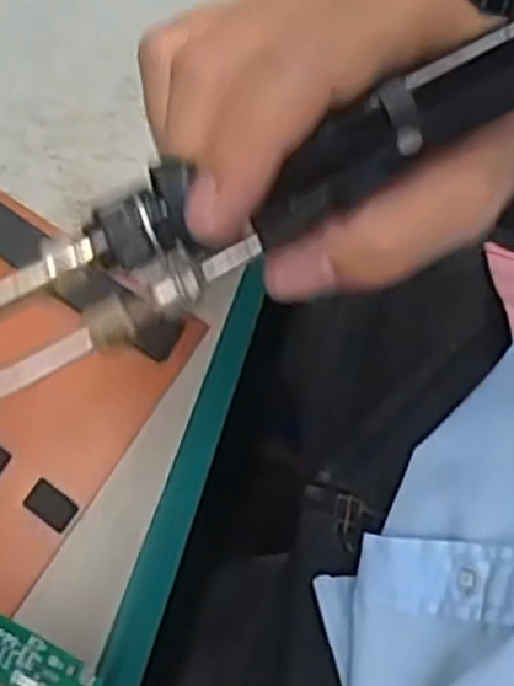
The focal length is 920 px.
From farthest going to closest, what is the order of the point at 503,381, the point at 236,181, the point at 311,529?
the point at 311,529 > the point at 503,381 > the point at 236,181

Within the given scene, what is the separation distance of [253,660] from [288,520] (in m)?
0.191

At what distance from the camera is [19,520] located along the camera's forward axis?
28.9 centimetres

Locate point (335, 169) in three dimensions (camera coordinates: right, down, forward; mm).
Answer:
(19, -43, 226)

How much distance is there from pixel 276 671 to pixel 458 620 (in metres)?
0.155

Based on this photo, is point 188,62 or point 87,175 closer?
point 188,62

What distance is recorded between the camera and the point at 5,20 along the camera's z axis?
0.336 m

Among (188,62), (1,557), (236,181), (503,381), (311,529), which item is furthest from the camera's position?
(311,529)

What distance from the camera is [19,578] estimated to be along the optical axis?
28.4 centimetres

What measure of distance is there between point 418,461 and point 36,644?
0.750ft

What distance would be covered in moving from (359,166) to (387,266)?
0.026 m

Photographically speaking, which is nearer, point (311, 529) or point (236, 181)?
point (236, 181)

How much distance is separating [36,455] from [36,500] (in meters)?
0.014

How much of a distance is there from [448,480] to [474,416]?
1.30 inches

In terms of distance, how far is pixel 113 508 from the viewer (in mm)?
300

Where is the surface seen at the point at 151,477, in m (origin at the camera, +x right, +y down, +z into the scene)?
(-0.035, 0.043, 0.306)

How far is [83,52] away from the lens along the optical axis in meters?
0.337

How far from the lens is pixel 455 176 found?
0.243 m

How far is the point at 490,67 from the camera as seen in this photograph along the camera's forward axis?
228 millimetres

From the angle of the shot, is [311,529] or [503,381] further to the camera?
[311,529]

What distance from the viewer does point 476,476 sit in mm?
406

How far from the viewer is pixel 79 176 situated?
32.5 cm

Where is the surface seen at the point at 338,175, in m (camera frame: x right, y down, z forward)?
(0.020, -0.041, 0.227)
